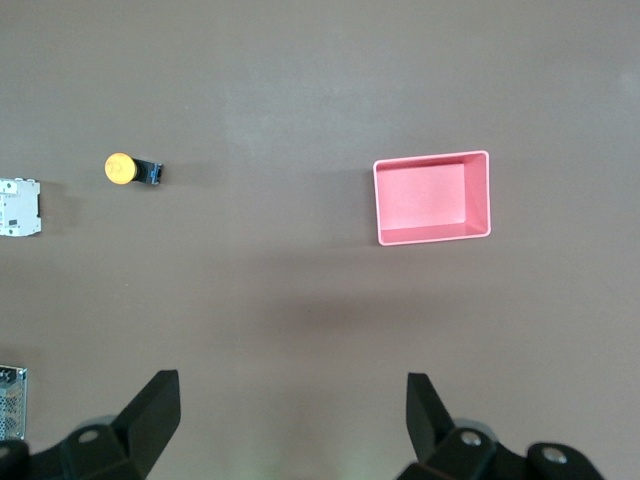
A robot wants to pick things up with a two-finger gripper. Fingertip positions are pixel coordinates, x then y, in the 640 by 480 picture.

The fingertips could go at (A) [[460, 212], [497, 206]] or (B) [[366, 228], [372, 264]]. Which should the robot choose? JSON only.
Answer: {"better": "A", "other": "off_balance"}

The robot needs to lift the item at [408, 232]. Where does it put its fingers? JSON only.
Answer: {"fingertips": [[449, 214], [453, 251]]}

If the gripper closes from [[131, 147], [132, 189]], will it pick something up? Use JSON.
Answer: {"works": true}

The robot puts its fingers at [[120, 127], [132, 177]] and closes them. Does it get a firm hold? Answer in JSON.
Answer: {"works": false, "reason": "finger_hits_object"}

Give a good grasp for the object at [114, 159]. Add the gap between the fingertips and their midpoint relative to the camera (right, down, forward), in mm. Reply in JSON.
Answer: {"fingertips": [[131, 146], [133, 190]], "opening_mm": 57, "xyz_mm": [-253, -97, 512]}

